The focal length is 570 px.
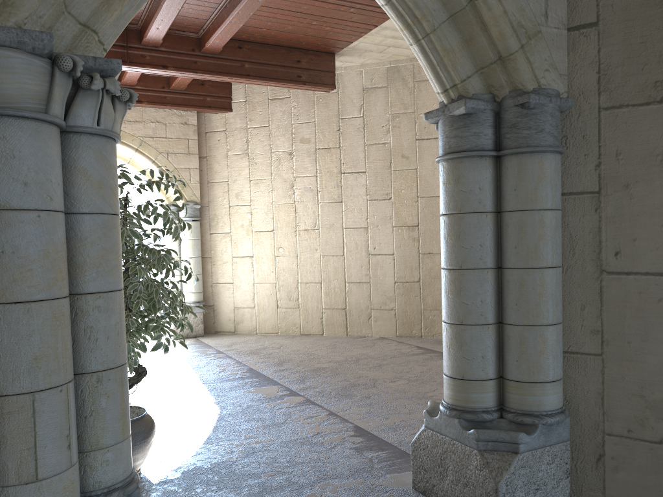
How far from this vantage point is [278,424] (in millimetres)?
3779

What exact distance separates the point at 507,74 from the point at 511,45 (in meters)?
0.12

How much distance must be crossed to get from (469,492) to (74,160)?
1.93 metres

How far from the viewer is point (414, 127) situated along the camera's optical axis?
684 centimetres

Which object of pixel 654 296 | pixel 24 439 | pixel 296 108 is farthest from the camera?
pixel 296 108

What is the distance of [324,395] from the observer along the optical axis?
445cm

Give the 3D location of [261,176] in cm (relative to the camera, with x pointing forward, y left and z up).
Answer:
(745, 91, 129)

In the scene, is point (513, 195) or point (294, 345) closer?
point (513, 195)

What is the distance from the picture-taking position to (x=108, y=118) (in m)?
1.69

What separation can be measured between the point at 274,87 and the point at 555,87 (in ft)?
18.1

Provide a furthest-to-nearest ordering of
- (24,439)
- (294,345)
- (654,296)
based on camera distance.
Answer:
(294,345), (654,296), (24,439)

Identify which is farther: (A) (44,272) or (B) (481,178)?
(B) (481,178)

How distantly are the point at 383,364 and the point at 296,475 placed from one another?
270 centimetres

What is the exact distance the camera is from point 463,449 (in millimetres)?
2388

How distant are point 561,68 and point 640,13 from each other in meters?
0.35

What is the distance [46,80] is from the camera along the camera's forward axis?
1.50 meters

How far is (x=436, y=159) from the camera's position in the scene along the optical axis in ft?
8.05

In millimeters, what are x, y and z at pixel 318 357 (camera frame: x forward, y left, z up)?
(5949, 138, -854)

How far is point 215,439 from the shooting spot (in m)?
3.52

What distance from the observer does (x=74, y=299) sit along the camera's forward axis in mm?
1649

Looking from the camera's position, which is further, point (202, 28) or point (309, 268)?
point (309, 268)

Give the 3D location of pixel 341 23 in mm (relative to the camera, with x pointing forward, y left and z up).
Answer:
(5636, -99, 2474)

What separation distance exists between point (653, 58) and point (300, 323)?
222 inches
